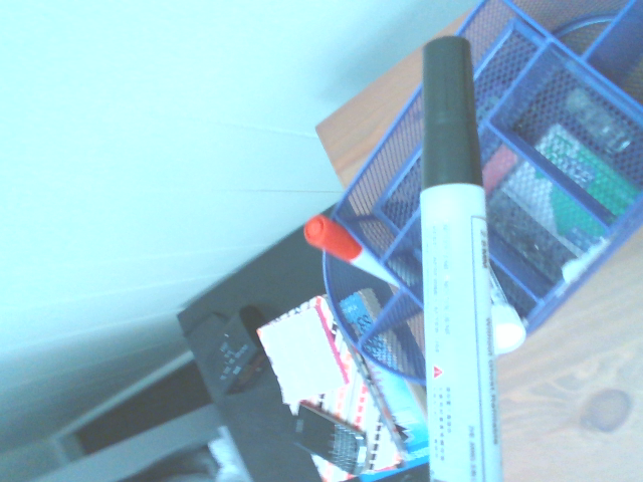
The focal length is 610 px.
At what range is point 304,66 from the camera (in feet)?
1.379

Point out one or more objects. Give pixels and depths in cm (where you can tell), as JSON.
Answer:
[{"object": "red pen", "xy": [337, 242], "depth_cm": 32.6}, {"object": "marker", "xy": [457, 302]}]

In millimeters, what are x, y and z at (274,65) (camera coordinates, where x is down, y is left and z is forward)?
(-117, 31, 403)

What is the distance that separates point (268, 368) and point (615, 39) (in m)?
0.565

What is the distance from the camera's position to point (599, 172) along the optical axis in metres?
0.331

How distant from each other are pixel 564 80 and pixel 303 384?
0.406 m

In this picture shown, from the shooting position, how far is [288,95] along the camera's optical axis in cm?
44.3

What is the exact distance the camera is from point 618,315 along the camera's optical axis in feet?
1.133

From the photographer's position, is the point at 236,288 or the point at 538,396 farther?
the point at 236,288

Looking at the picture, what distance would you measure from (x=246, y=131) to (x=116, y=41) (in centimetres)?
15.2

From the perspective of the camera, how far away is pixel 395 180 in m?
0.348

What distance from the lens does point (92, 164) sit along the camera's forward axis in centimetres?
40.1

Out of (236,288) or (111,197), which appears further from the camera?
(236,288)

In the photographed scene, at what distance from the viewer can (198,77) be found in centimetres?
37.6

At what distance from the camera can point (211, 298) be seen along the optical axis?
2.687 ft

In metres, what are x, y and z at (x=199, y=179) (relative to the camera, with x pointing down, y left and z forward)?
(-0.051, 0.098, 0.491)

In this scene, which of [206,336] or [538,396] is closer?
[538,396]

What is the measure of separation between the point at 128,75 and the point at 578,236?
0.267 m
